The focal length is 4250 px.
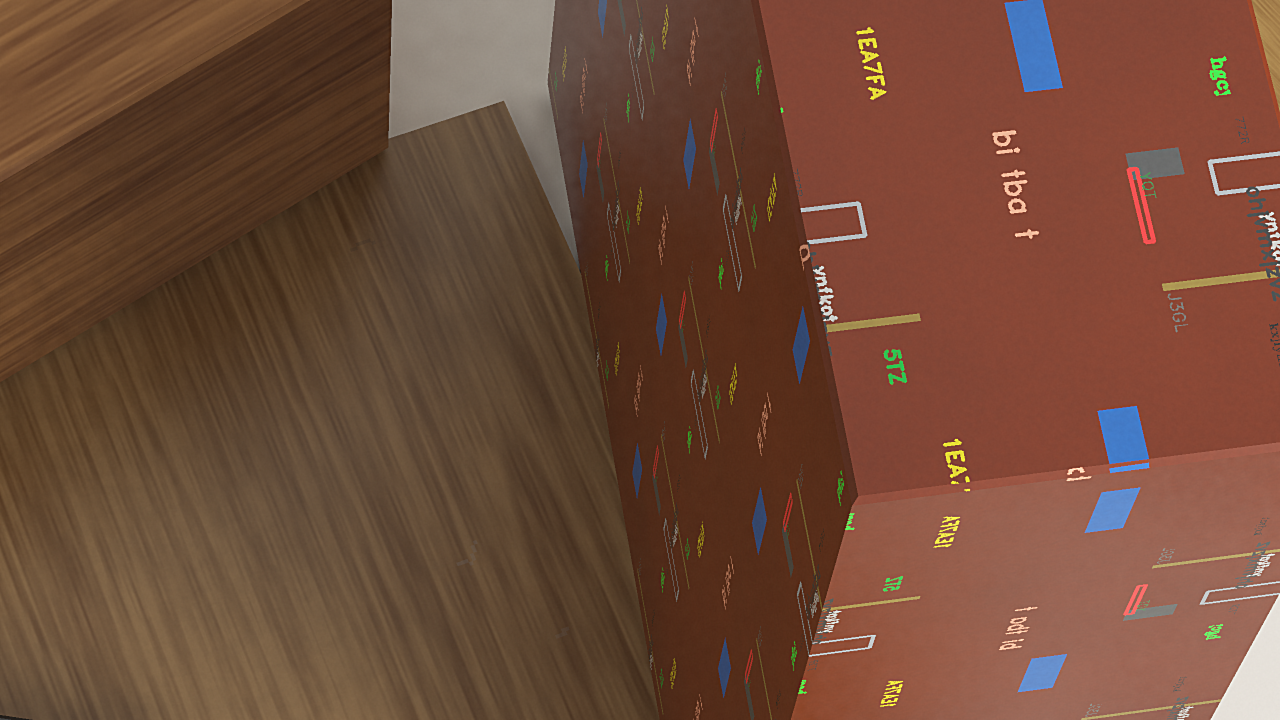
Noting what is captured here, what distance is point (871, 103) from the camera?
0.510 meters

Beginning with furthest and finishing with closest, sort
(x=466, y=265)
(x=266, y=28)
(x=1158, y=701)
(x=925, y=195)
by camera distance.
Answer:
(x=466, y=265) → (x=266, y=28) → (x=1158, y=701) → (x=925, y=195)

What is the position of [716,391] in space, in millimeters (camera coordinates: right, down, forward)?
(11, 4, 584)

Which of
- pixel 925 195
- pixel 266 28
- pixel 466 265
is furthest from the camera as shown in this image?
pixel 466 265

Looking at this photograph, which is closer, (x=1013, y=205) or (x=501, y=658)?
(x=1013, y=205)

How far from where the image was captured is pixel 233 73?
2.201 ft

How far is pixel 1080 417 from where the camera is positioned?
1.623 ft

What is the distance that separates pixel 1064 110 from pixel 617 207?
0.164 m

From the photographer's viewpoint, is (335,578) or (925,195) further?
(335,578)

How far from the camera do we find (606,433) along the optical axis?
0.714m

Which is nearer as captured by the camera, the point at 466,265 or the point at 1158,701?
the point at 1158,701

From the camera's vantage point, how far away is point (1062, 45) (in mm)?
515

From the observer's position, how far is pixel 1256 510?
1.679 feet

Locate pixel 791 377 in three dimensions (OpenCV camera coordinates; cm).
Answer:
(1.9, 0.2, 52.0)

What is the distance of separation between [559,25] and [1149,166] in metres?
0.219

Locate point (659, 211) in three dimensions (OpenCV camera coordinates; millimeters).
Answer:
(3, -22, 619)

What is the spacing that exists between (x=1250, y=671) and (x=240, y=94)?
0.630 feet

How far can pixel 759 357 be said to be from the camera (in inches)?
21.38

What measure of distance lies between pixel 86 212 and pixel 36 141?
0.028 meters

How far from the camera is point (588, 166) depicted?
69.6 cm

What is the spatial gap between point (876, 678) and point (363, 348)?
194 mm

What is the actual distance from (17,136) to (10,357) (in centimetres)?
6.2

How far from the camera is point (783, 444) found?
532mm
